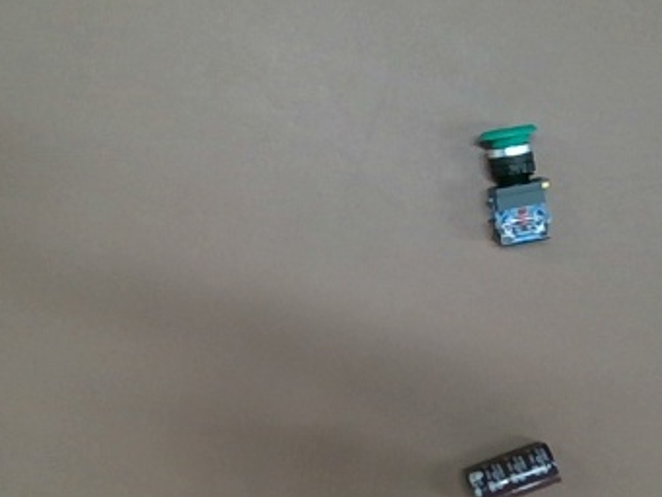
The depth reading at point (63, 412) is 55.5 cm.
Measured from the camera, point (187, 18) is 53.3 cm away.
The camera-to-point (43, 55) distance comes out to 53.7 cm.
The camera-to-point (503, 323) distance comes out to 54.0 cm.
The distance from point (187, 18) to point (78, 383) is 27.6 cm.
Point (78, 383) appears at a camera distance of 55.3 cm.
